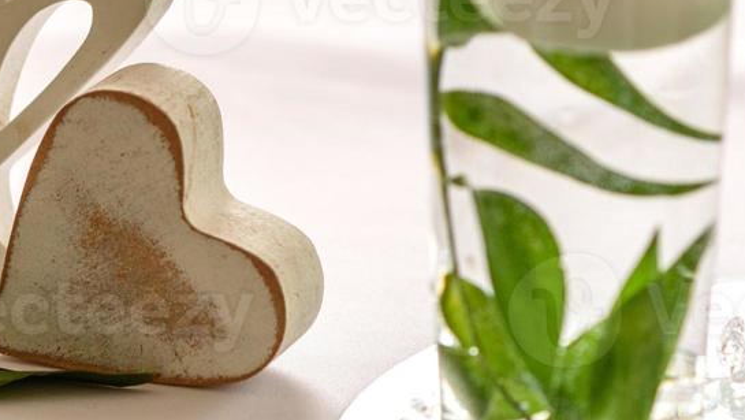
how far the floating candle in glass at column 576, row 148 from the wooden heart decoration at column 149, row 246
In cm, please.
approx 11.6 cm

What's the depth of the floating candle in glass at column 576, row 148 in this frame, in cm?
61.3 cm or so.

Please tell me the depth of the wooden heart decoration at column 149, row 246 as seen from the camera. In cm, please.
69.9 cm from the camera.

